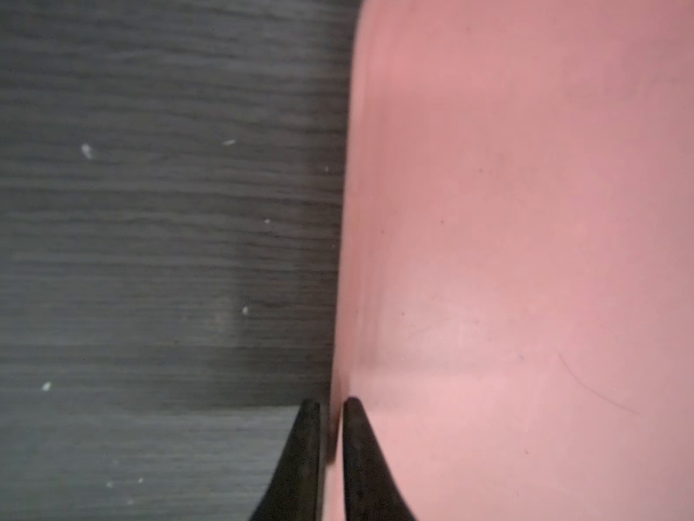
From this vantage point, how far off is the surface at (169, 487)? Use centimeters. 10.8 cm
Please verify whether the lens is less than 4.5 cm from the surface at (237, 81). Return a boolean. false
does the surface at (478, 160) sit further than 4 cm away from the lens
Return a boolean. true
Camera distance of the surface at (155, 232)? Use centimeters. 7.9 cm
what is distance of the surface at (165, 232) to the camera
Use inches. 3.1 in
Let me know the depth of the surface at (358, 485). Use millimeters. 63 mm
